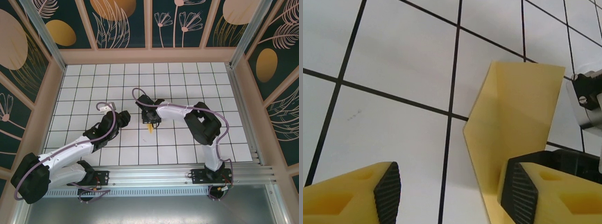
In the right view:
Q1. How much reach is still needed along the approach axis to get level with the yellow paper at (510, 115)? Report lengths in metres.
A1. 0.165 m.

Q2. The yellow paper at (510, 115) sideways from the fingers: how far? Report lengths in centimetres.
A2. 5.6 cm right.

